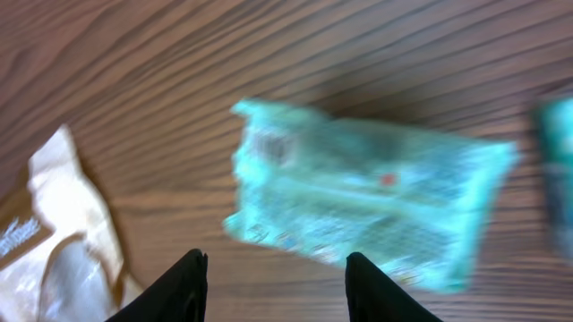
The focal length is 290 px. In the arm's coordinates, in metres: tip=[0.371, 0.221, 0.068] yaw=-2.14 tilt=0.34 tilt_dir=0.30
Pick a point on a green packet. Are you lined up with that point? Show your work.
Green packet: at (377, 188)
Where the gripper would land: (318, 194)
Gap right in the picture ~ 0.030 m
Gap up in the picture ~ 0.011 m
Picture right, in the arm's axes = (cos(yaw), sin(yaw)) = (cos(-2.14), sin(-2.14)) = (-0.539, -0.842)
Picture up, in the arm's axes = (-sin(yaw), cos(yaw)) = (0.842, -0.539)
Move = gap right * picture right + gap up * picture up = 0.030 * (-0.539, -0.842) + 0.011 * (0.842, -0.539) = (-0.007, -0.031) m
New position = tip + move = (0.371, 0.221) + (-0.007, -0.031) = (0.364, 0.190) m
Length of the move = sqrt((-0.007)**2 + (-0.031)**2) = 0.032 m
Lined up (within 0.02 m)? 0.032 >= 0.02, so no
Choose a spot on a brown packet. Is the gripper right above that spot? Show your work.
Brown packet: at (66, 283)
Where the gripper would land: (318, 194)
Gap right in the picture ~ -0.184 m
Gap up in the picture ~ -0.082 m
Picture right, in the arm's axes = (cos(yaw), sin(yaw)) = (cos(-2.14), sin(-2.14)) = (-0.539, -0.842)
Picture up, in the arm's axes = (-sin(yaw), cos(yaw)) = (0.842, -0.539)
Move = gap right * picture right + gap up * picture up = -0.184 * (-0.539, -0.842) + (-0.082) * (0.842, -0.539) = (0.030, 0.199) m
New position = tip + move = (0.371, 0.221) + (0.030, 0.199) = (0.401, 0.420) m
Length of the move = sqrt(0.030**2 + 0.199**2) = 0.201 m
Lined up (within 0.02 m)? 0.201 >= 0.02, so no
